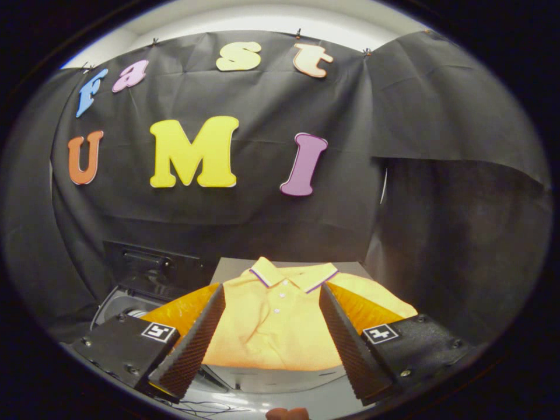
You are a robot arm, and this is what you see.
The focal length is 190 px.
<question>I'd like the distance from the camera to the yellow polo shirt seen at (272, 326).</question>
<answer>Around 21.7 centimeters.</answer>
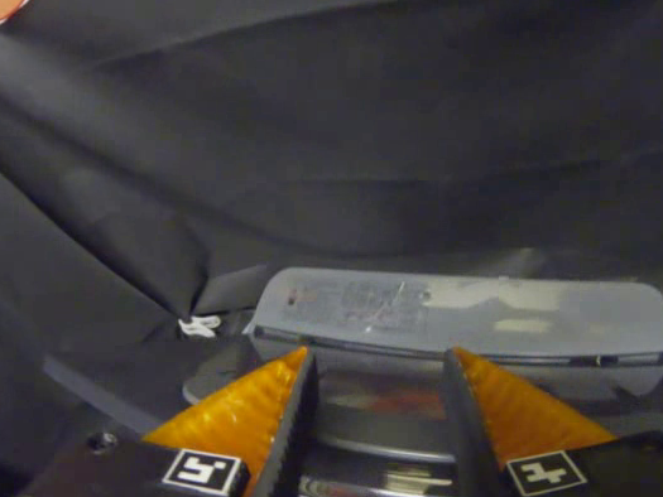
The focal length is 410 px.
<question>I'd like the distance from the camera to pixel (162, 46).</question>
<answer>Around 43.3 centimeters.</answer>
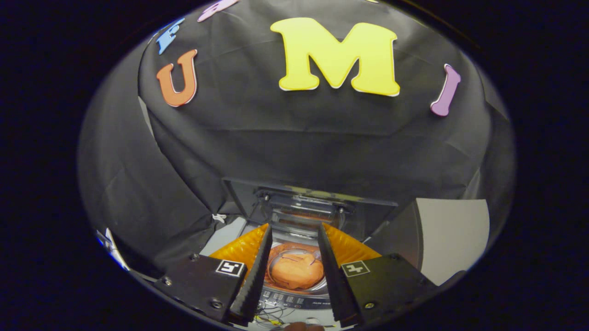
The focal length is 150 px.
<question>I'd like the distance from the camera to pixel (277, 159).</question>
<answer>Around 64.9 centimeters.</answer>
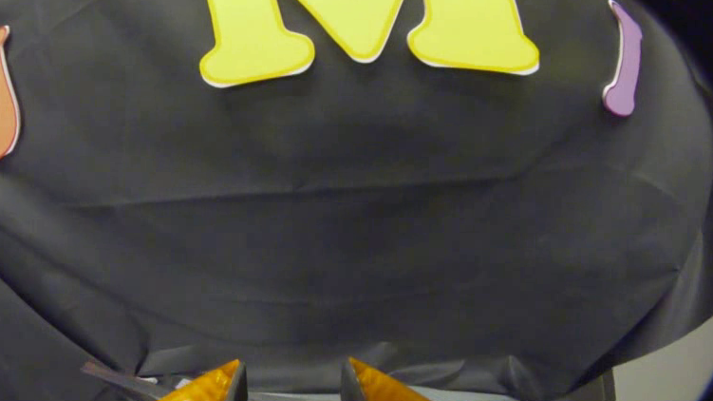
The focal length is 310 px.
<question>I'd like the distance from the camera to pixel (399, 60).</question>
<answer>Around 29.0 centimeters.</answer>
